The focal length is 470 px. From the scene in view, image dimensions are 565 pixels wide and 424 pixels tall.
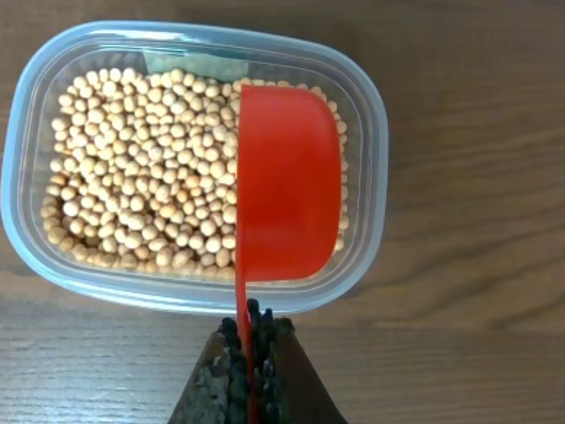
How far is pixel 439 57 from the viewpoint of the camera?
0.29 meters

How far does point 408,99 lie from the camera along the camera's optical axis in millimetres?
284

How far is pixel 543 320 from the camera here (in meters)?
0.29

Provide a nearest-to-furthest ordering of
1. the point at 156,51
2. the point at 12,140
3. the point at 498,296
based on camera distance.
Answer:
the point at 12,140 → the point at 156,51 → the point at 498,296

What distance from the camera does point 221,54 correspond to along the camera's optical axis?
20.5 centimetres

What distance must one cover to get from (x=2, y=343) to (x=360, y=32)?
26.9 centimetres

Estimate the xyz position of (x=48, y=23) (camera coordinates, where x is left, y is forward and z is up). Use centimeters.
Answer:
(13.5, 25.6, 10.9)

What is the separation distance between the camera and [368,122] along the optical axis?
0.682ft

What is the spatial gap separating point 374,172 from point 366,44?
0.370ft

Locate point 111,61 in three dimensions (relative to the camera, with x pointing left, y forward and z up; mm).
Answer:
(77, 202, 67)

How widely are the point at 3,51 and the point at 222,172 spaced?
15.6cm

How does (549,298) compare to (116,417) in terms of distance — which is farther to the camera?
(549,298)

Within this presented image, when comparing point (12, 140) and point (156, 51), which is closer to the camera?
point (12, 140)

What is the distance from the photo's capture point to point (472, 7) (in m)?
0.29

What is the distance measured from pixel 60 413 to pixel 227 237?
141mm

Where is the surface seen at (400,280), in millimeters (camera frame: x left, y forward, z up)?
(-66, 277, -39)

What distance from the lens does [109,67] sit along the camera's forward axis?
205 millimetres

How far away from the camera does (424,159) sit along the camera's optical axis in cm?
28.3

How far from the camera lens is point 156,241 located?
0.20 metres

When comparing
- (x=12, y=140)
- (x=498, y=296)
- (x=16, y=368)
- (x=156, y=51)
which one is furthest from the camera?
(x=498, y=296)

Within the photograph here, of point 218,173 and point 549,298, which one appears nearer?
point 218,173

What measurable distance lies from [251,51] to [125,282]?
112 mm

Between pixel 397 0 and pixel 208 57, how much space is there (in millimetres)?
142
